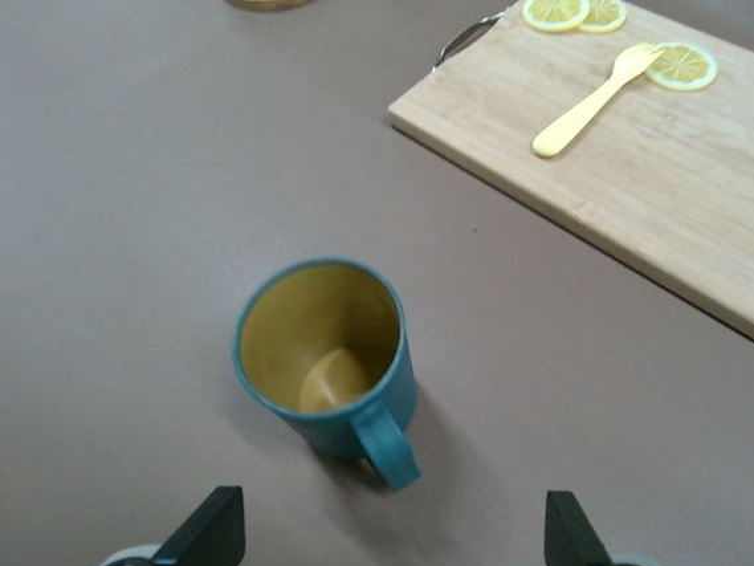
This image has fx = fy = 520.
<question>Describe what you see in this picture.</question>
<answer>A mug sits on a plain greyish-brown surface in front of two dark gripper fingers, with a board holding a fork and lemon slices at the upper right.</answer>
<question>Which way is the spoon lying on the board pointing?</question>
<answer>It's a fork, not a spoon.</answer>
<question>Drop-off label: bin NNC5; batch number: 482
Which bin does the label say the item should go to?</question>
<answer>Bin NNC5</answer>
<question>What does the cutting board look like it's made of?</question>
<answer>Wood, possibly bamboo.</answer>
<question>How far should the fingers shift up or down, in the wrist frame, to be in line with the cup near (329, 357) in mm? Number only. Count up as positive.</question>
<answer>27</answer>
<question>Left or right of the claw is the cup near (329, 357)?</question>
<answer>left</answer>
